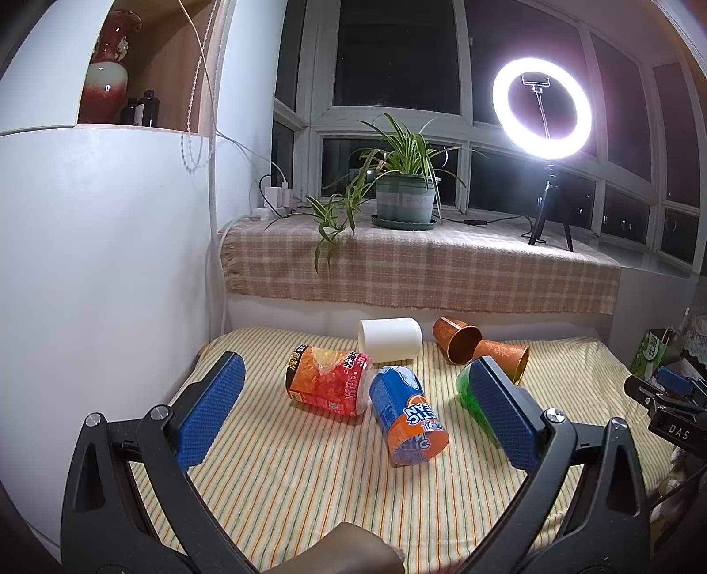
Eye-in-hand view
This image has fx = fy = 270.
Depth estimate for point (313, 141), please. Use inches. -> approx. 42.5 inches
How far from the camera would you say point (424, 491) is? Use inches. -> approx. 8.4 inches
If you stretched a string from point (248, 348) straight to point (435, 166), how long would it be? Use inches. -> approx. 42.3 inches
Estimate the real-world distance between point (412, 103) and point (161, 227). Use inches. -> approx. 44.0 inches
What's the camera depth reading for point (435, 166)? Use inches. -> approx. 44.1 inches
